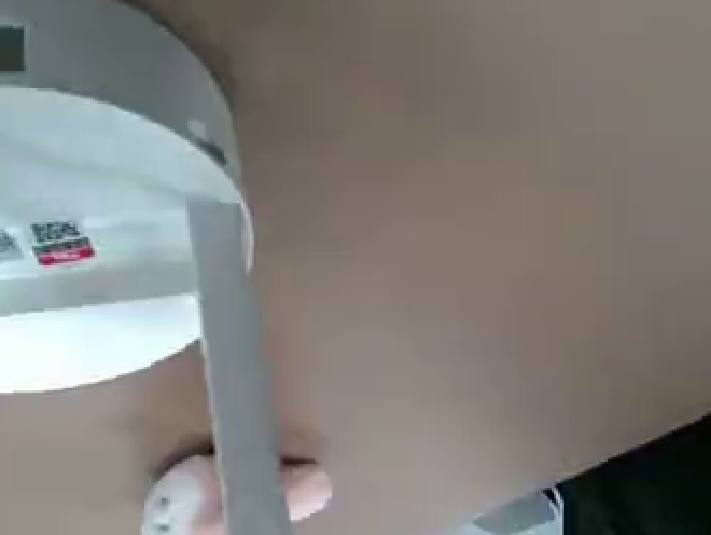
how far away is the point at (x=350, y=186) from the point at (x=203, y=294)
(A) 16cm (B) 9cm
B
The point at (x=363, y=7) vs the point at (x=615, y=124): is the first one nearer the camera?
(A) Yes (B) No
A
distance camera the point at (x=350, y=186)
(A) 16cm (B) 26cm
B
What depth would a depth sensor at the camera report for the point at (x=203, y=294)?
(A) 18cm (B) 39cm (C) 4cm (D) 9cm
A
Is the point at (x=166, y=436) further back in the scene than the point at (x=22, y=227)?
(A) No (B) Yes
B
what is distance of the point at (x=343, y=277) to the camera
(A) 30cm (B) 63cm (C) 133cm (D) 14cm
A
